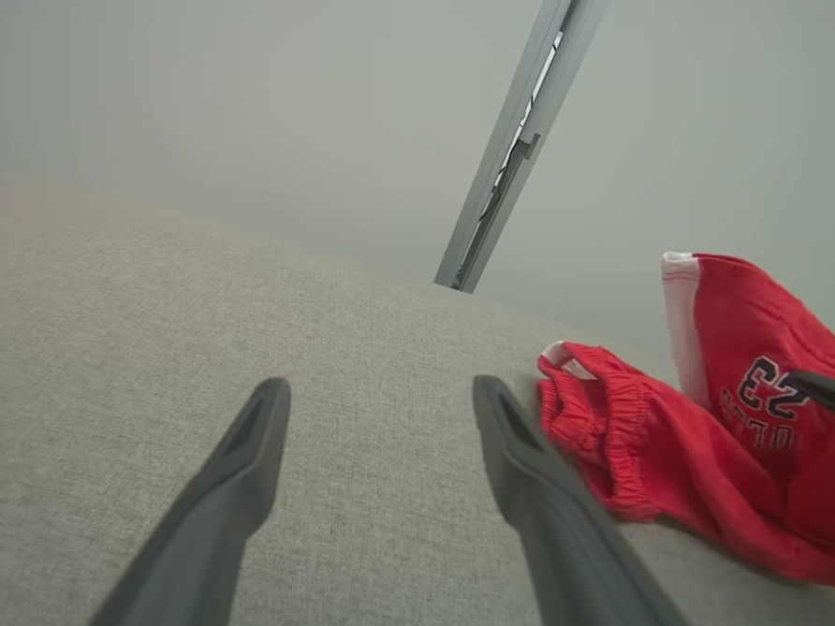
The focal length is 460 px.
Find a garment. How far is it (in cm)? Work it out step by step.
Position in the image: (726, 449)
Edge pixels: (698, 535), (785, 288)
Size in the image = √((785 - 698)² + (535 - 288)²) = 262 px
Actual size ≈ 14.5 cm
Depth = focal length · actual size / size in the image = 460 · 14.5 / 262 = 25.5 cm
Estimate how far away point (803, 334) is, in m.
0.242
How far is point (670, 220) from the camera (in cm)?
68.3
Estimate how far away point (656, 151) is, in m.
0.635
